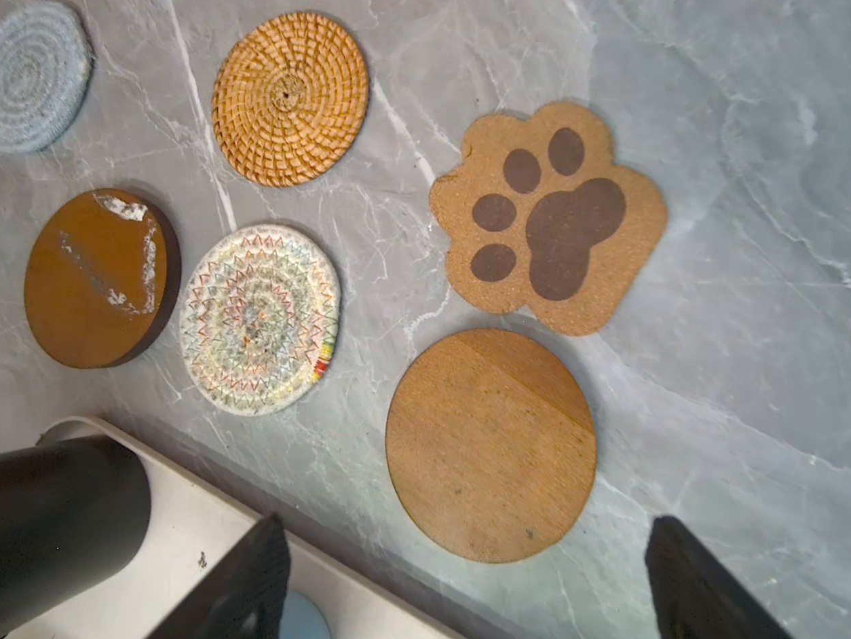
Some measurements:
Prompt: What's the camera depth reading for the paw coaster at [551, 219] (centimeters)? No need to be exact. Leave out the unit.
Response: 25

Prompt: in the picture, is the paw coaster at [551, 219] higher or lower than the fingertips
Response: higher

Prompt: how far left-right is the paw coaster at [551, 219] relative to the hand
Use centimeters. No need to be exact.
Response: right by 5

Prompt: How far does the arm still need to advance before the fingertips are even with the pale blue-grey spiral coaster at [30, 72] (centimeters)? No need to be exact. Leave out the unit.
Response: 30

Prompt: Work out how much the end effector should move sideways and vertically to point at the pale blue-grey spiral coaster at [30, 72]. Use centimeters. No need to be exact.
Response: left by 32; up by 6

